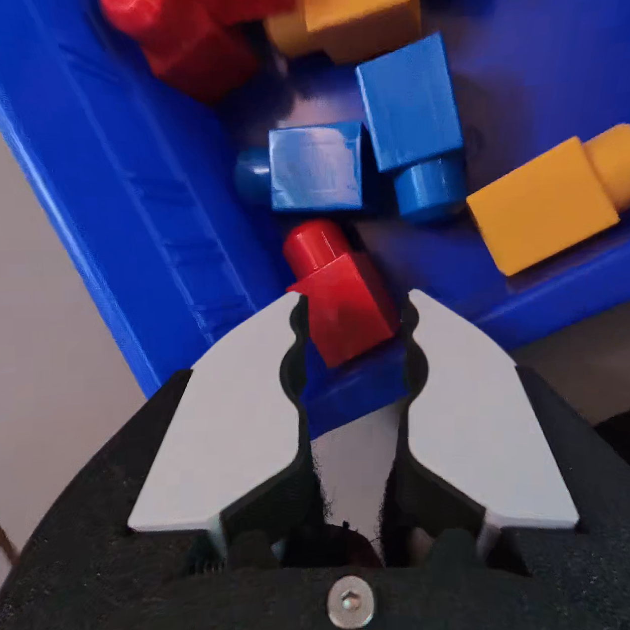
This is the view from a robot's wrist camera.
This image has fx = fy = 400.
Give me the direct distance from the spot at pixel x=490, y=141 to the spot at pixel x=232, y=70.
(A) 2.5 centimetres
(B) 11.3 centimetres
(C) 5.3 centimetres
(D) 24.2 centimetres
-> B
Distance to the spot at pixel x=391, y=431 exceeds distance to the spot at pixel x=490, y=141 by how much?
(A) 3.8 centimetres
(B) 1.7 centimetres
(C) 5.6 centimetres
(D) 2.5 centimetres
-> A
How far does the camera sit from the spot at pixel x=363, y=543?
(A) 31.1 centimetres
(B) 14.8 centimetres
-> B
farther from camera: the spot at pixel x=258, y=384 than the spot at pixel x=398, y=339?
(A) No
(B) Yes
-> A
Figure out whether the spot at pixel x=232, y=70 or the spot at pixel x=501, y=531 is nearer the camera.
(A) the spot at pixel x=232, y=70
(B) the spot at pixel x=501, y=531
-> B
